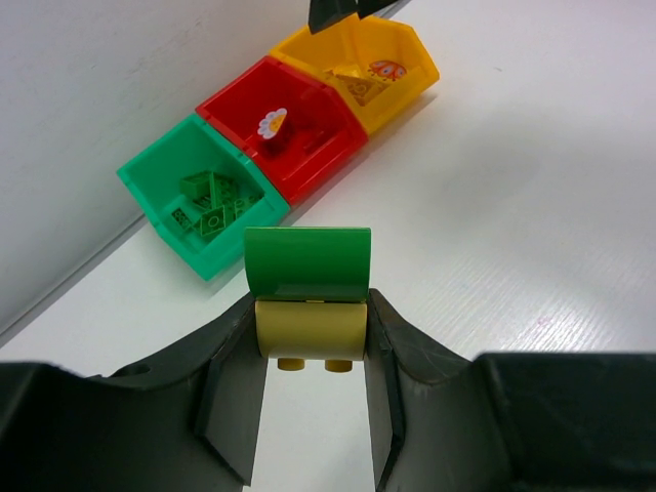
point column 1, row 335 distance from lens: 0.534 m
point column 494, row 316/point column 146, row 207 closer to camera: point column 494, row 316
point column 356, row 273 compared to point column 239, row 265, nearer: point column 356, row 273
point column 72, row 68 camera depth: 0.455 m
